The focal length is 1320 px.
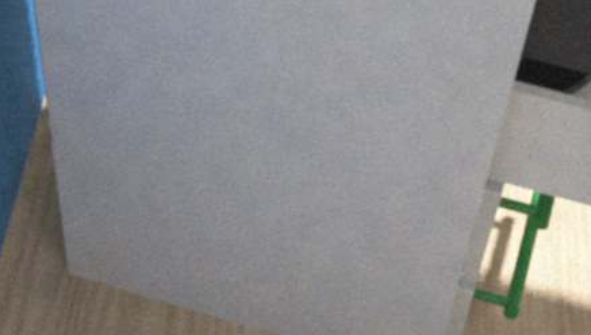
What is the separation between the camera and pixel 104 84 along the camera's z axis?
844 mm

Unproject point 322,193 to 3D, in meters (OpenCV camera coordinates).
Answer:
(0.018, 0.017, 0.860)

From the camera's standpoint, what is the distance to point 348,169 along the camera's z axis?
834 millimetres

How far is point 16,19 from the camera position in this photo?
1012mm

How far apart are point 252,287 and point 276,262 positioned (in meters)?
0.042

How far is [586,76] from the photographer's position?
867 millimetres

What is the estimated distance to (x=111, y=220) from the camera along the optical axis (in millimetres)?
957

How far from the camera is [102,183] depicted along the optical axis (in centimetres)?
92.5

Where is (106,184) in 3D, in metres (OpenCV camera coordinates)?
(-0.133, 0.012, 0.925)

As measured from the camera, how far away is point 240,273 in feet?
3.142

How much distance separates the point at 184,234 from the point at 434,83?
0.264 metres

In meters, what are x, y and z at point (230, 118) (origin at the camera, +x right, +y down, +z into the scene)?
(-0.041, -0.031, 0.831)

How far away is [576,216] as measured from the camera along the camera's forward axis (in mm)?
1095

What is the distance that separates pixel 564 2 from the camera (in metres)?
0.700
